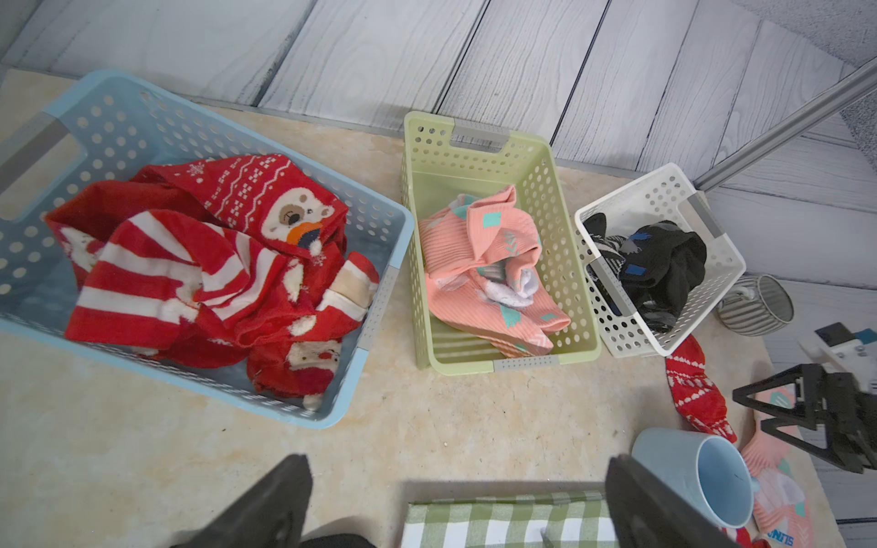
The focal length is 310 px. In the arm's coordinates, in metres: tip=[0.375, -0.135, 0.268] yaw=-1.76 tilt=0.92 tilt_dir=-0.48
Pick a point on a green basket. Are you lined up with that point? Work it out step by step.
Green basket: at (443, 170)
Spot straight below the gripper: (364, 439)
Gap right in the image: about 0.078 m
Gap up in the image: about 0.333 m
Image right, in the arm's axes = (cos(yaw), sin(yaw)) = (cos(-1.76), sin(-1.76)) = (-0.188, -0.982)
Image up, in the arm's axes = (-sin(yaw), cos(yaw)) = (0.982, -0.188)
Move = gap right * image right + gap up * image up = 0.078 * (-0.188, -0.982) + 0.333 * (0.982, -0.188) = (0.312, -0.139) m
Goal = tip + move = (0.375, -0.135) + (0.312, -0.139) = (0.687, -0.274) m
Distance to move = sqrt(0.312^2 + (-0.139)^2) = 0.342 m
Lined up (within 0.02 m)? 0.342 >= 0.02, so no
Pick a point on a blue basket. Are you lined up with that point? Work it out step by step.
Blue basket: at (132, 124)
Spot straight below the gripper: (364, 439)
Gap right in the image: about -0.247 m
Gap up in the image: about 0.264 m
Image right, in the arm's axes = (cos(yaw), sin(yaw)) = (cos(-1.76), sin(-1.76)) = (-0.188, -0.982)
Image up, in the arm's axes = (-sin(yaw), cos(yaw)) = (0.982, -0.188)
Move = gap right * image right + gap up * image up = -0.247 * (-0.188, -0.982) + 0.264 * (0.982, -0.188) = (0.306, 0.193) m
Goal = tip + move = (0.375, -0.135) + (0.306, 0.193) = (0.681, 0.058) m
Distance to move = sqrt(0.306^2 + 0.193^2) = 0.362 m
Lined up (within 0.02 m)? 0.362 >= 0.02, so no
